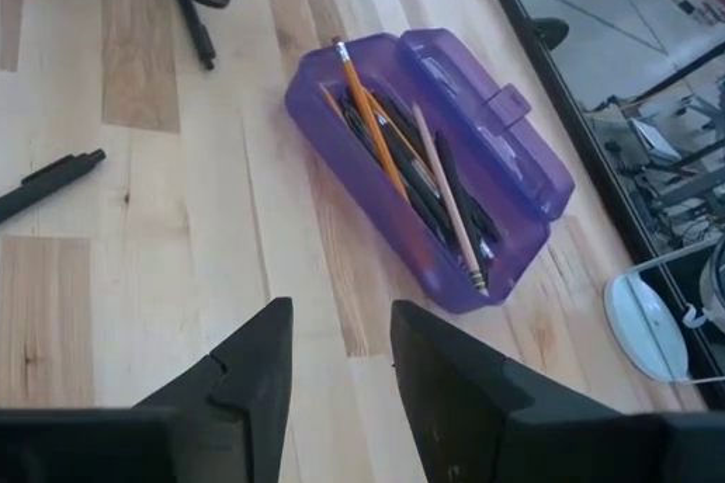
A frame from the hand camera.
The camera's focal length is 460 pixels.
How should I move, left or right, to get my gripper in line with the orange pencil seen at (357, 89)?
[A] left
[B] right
B
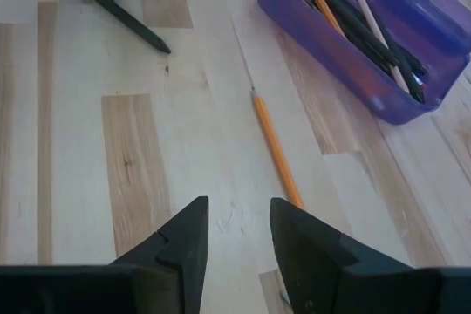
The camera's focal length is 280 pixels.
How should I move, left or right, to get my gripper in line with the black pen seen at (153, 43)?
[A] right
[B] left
B
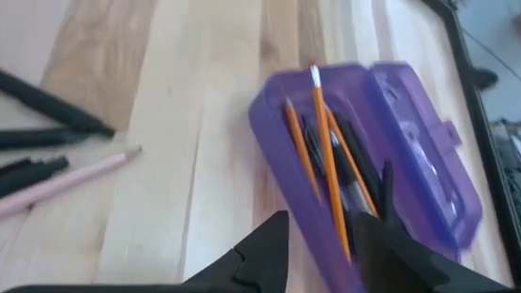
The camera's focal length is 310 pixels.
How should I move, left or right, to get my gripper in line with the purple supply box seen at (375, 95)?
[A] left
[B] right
B
